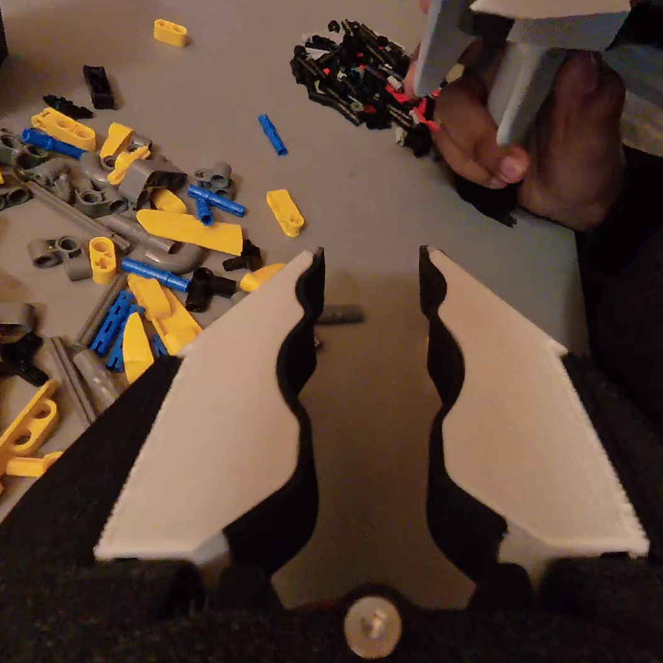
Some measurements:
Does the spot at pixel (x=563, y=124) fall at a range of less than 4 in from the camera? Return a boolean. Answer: False
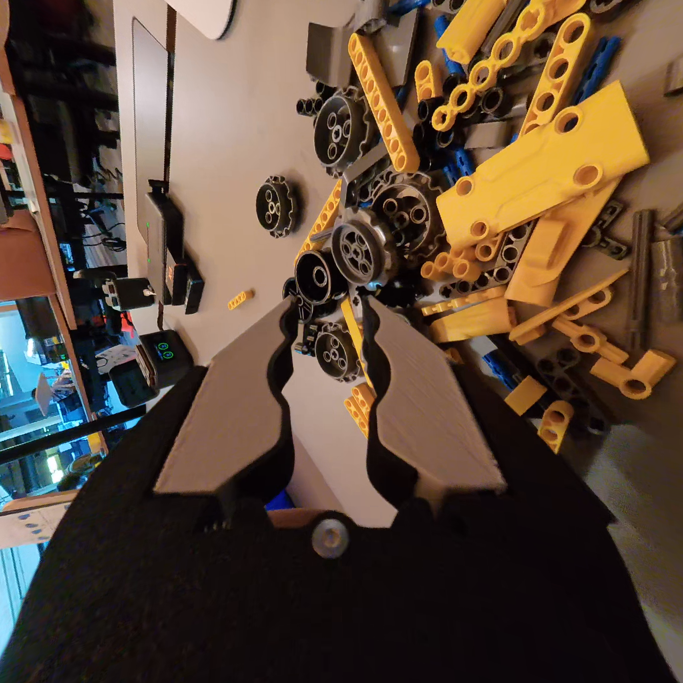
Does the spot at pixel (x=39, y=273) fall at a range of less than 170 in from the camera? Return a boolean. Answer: True
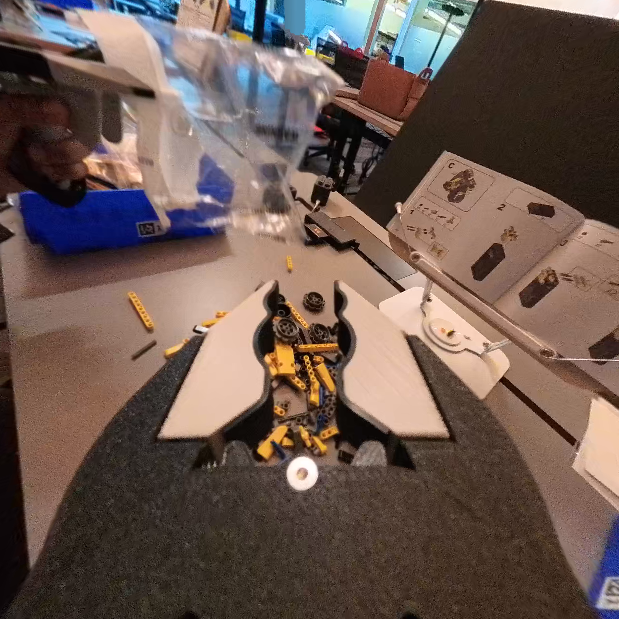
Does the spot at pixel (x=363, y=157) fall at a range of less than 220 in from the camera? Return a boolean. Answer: True
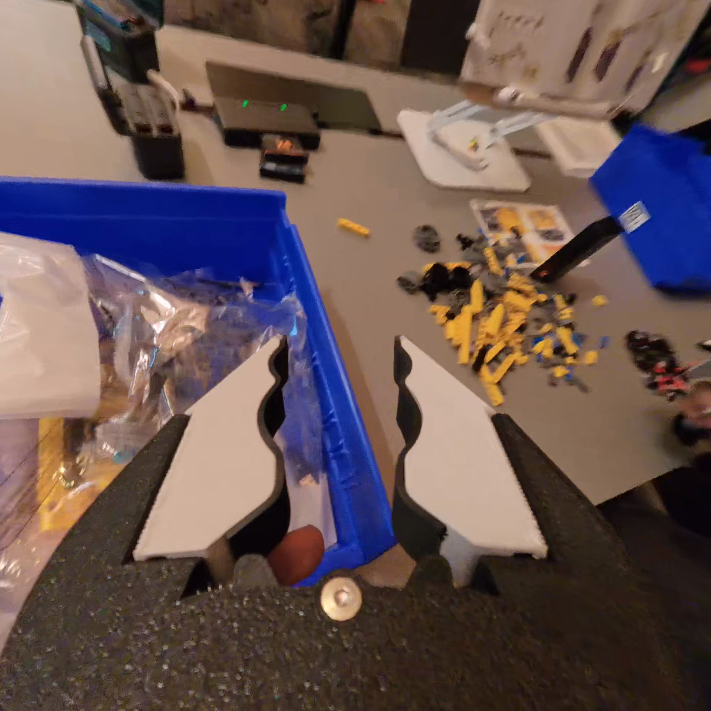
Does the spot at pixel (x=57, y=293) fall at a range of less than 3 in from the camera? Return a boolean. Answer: False
